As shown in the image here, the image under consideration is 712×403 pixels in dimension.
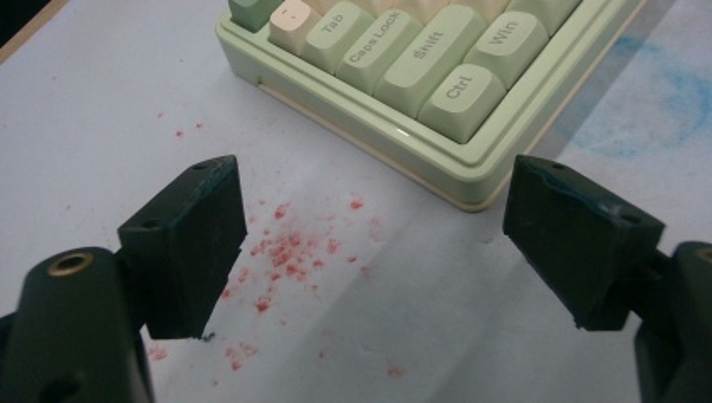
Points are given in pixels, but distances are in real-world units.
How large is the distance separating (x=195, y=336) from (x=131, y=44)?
0.794ft

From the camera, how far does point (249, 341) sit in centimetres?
12.8

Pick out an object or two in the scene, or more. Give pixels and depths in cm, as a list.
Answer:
- Ctrl key [460, 99]: 10.7 cm

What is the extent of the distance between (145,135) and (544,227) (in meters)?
0.198

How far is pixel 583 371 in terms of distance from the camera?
95mm

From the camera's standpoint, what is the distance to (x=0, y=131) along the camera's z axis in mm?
247

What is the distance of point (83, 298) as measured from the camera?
0.060 m

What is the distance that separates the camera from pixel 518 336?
103 millimetres

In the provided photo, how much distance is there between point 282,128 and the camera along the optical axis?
166 mm

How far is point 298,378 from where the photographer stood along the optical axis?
0.385ft

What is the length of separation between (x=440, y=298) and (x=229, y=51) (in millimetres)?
143

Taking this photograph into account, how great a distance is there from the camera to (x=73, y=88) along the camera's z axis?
0.242 metres

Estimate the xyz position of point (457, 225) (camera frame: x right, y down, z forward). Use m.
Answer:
(0.034, 0.008, 0.122)

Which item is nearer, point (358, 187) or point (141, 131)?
point (358, 187)

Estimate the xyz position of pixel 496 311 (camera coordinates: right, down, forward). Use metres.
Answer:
(0.041, 0.032, 0.108)

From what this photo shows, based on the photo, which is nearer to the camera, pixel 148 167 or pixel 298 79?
pixel 298 79

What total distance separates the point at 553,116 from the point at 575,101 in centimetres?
1.2

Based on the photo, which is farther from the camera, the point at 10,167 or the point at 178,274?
the point at 10,167
